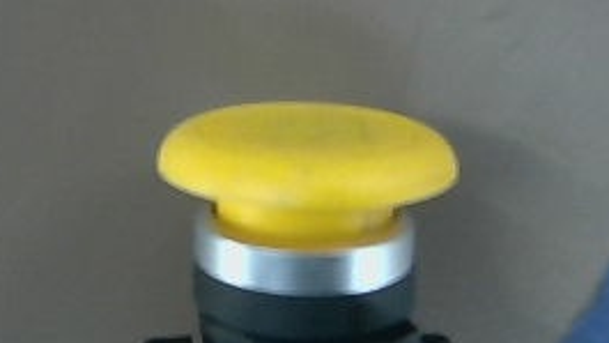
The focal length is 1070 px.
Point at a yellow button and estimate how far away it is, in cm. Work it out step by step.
Pixel: (299, 176)
Edge pixels: (162, 174), (456, 174)
Size in pixels = 456 − 162 = 294 px
Physical size ≈ 4.0 cm
Distance from the camera = focal length × physical size / size in pixels = 1070 × 4.0 / 294 = 14.6 cm
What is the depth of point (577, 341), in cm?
17.9
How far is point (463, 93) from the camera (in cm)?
17.2
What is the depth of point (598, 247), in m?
0.177
